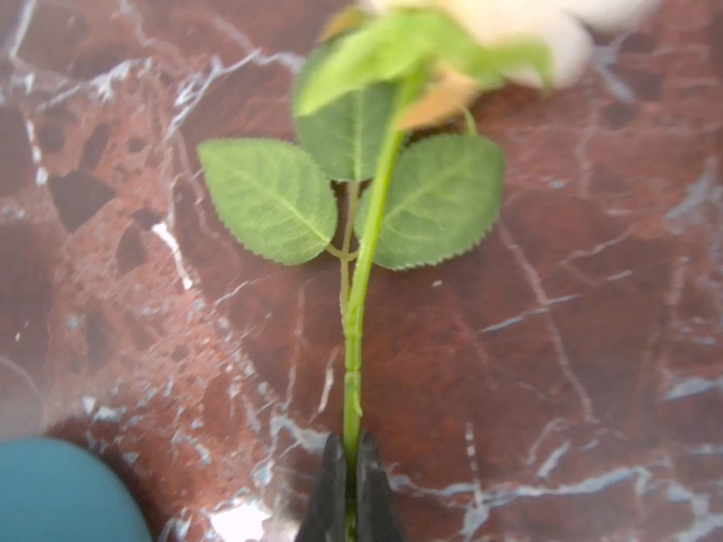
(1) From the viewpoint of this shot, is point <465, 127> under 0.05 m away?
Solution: no
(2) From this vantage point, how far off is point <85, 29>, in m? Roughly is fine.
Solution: 0.12 m
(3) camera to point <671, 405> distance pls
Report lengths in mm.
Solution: 88 mm
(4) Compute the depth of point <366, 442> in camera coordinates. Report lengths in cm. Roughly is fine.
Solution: 9 cm
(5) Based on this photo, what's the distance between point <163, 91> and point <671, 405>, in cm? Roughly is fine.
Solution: 19 cm
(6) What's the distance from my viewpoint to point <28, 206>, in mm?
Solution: 120 mm
